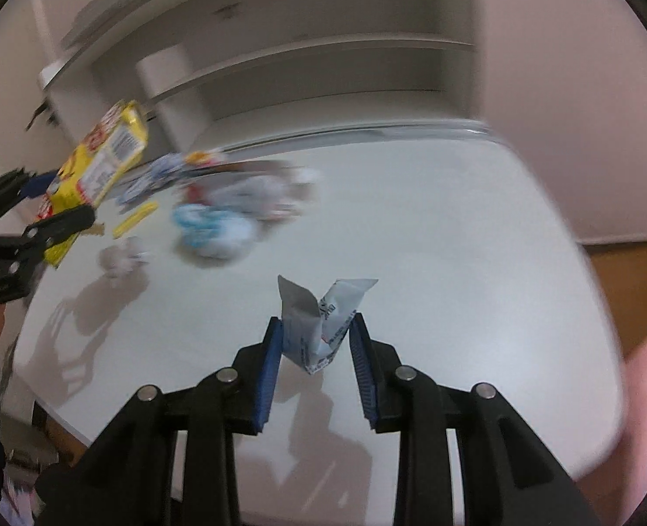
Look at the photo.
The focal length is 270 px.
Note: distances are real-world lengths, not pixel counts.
Estimate the distance that separates pixel (442, 237) and pixel (163, 358).
Answer:
~255 millimeters
Need the camera-distance difference: pixel (442, 237) minus pixel (519, 314).
Answer:
~53 millimeters
What depth would a depth sensor at the camera report for pixel (537, 189)?
Answer:
~221 millimeters
